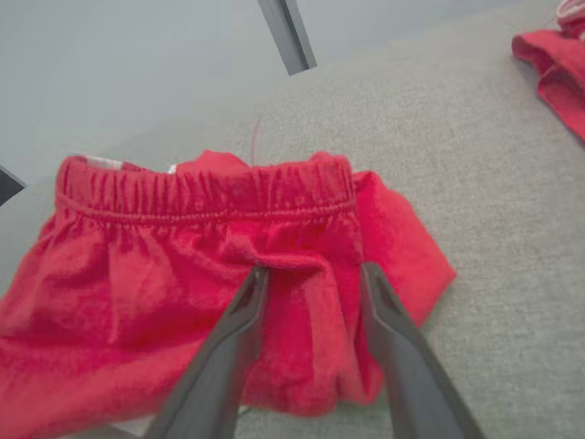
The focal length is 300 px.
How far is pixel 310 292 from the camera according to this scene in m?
0.103

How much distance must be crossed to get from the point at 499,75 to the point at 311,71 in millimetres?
193

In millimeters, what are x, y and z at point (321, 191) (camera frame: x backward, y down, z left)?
(-108, -10, -10)

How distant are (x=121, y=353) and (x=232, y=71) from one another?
0.695m

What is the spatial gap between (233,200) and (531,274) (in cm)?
11.5

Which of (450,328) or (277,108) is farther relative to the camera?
(277,108)

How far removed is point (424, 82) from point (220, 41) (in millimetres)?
561

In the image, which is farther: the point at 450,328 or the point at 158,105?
the point at 158,105

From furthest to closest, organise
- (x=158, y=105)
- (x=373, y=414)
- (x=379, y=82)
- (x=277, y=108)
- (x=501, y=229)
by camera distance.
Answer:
(x=158, y=105), (x=277, y=108), (x=379, y=82), (x=501, y=229), (x=373, y=414)

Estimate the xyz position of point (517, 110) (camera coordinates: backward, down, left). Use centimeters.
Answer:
(-16.4, -6.1, -12.5)

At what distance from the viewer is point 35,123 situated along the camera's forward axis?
0.846 metres

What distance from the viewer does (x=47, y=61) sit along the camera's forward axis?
71.8cm

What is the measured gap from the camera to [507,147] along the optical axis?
149mm

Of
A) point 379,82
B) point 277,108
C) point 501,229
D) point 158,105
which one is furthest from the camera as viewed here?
point 158,105

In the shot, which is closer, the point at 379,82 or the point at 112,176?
the point at 112,176

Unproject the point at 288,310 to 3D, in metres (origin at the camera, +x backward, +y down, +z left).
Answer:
(-0.105, 0.033, 0.002)

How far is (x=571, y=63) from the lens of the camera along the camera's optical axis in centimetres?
14.0

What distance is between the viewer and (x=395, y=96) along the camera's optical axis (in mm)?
220

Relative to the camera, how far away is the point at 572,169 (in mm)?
127

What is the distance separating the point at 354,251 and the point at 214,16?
0.674 m

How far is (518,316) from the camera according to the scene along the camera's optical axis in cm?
10.0

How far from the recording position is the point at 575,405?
0.260 ft

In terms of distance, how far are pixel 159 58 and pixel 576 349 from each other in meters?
0.810
